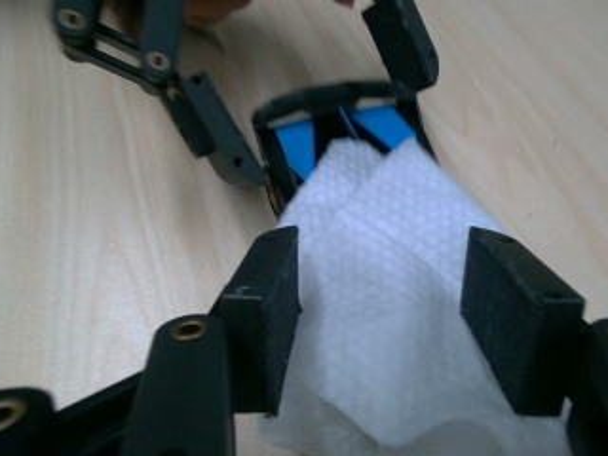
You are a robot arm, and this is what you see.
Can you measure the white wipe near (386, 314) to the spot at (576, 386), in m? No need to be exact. 0.04m
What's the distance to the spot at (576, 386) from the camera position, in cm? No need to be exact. 6cm
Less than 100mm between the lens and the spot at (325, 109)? No
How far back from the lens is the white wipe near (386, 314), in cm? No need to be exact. 9cm
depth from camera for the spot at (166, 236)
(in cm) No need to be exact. 16cm
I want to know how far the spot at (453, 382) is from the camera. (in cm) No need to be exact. 9cm
